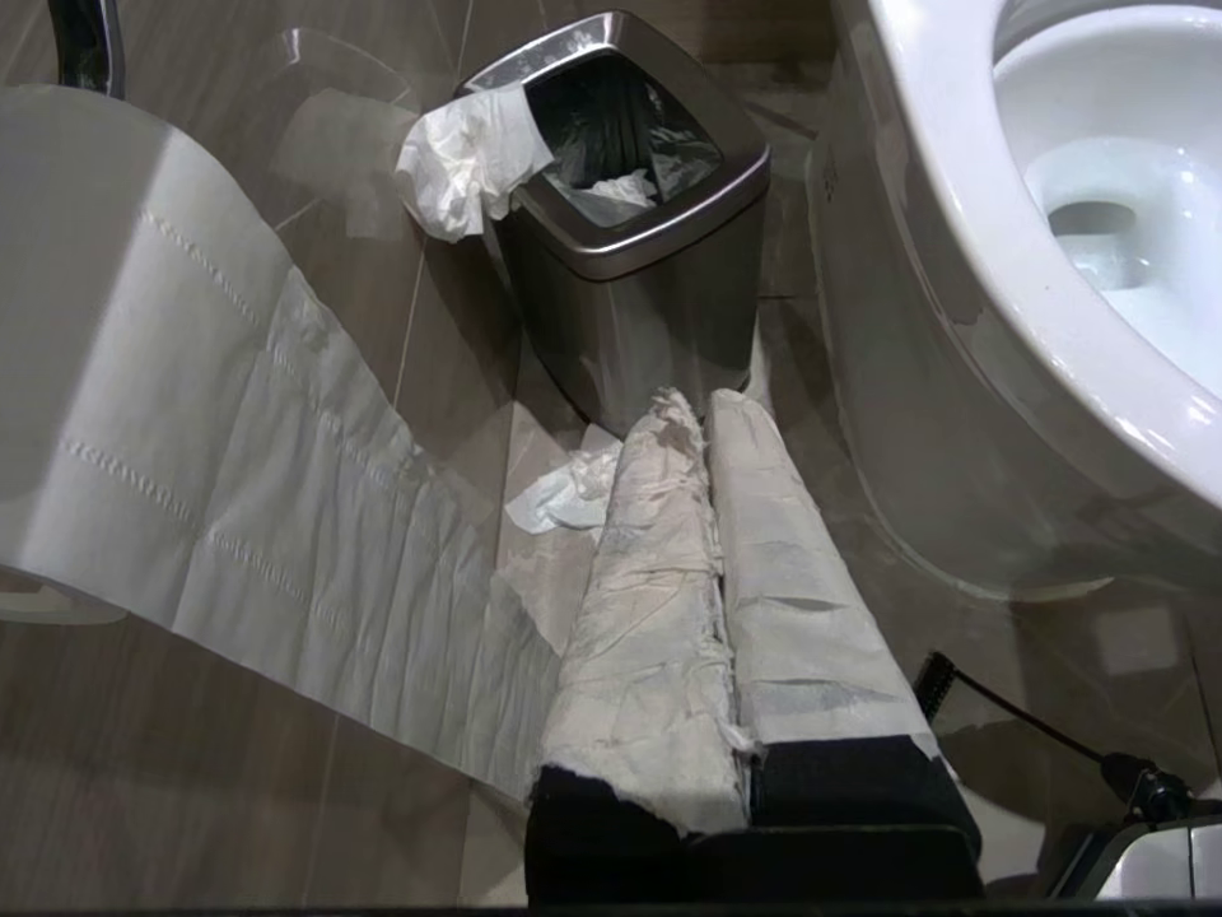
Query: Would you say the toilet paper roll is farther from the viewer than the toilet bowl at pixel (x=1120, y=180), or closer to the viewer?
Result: closer
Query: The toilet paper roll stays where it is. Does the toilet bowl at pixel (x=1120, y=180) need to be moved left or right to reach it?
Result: left
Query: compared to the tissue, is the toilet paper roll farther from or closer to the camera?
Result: closer
